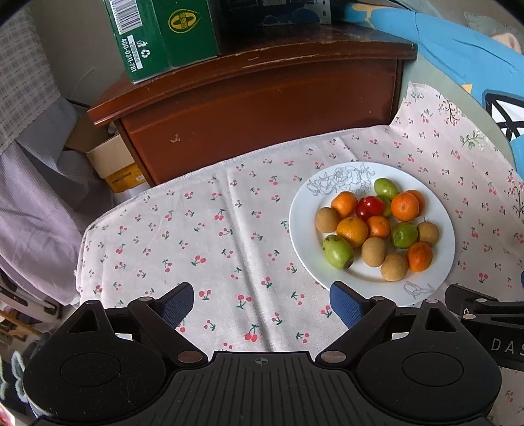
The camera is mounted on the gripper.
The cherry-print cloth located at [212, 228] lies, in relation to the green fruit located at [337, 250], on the left side of it in the image.
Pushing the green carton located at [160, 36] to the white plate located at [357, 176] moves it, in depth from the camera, farther
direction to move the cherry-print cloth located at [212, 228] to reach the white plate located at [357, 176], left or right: right
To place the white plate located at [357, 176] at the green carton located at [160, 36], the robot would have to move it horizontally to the left in the image.
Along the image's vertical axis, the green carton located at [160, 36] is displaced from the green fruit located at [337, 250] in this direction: up.
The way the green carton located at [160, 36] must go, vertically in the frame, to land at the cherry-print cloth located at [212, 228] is down.
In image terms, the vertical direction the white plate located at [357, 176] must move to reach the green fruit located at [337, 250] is down.
